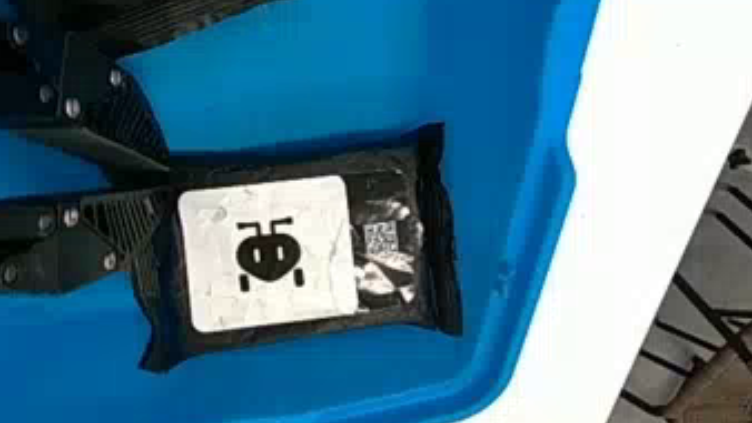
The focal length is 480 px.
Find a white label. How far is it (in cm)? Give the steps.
Location: (317, 254)
Endpoints: (186, 263), (349, 245)
Span in pixels = sqrt((349 - 186)^2 + (263 - 245)^2) = 164 px
Physical span ≈ 6.3 cm
Distance from the camera = focal length * physical span / span in pixels = 480 * 6.3 / 164 = 18.4 cm
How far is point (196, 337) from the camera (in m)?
0.18
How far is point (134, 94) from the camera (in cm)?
15.4
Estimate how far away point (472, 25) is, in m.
0.18
